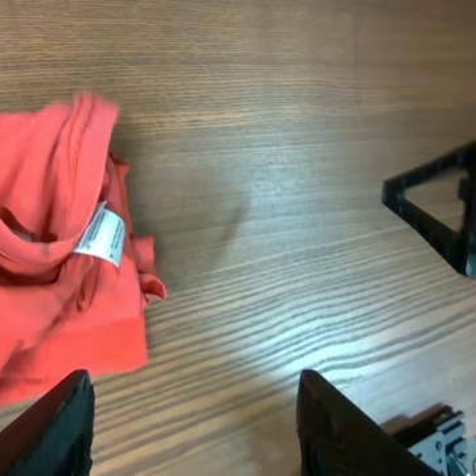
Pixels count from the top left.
**Question:** Suppose you stand behind the camera facing the same way. Which shoulder, right or left, is the white tag near (102, 238) farther from?
[A] right
[B] left
**Answer:** A

**Question:** Suppose a toy car drives from the white tag near (102, 238) straight to the photo's left side. Does it have to cross the middle of the photo?
[A] no
[B] yes
**Answer:** A

